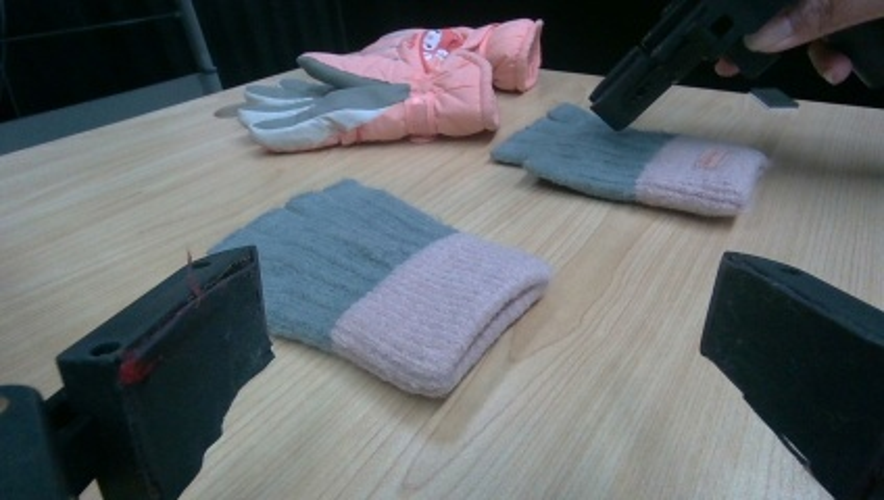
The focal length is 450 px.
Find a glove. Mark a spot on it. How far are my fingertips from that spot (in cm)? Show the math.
Where the fingertips would meet: pixel (480, 280), depth: about 11.4 cm
Glove: pixel (680, 171), depth: about 25.0 cm
Forward = object depth - fingertip depth = 25.0 - 11.4 = 13.6 cm
Right of the fingertips: about 12.3 cm
Down from the fingertips: about -5.1 cm
Total distance = sqrt(forward^2 + right^2 + down^2) = sqrt(13.6^2 + 12.3^2 + (-5.1)^2) = 19.0 cm
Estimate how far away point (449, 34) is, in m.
0.444
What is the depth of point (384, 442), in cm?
14.4
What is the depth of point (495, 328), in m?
0.171
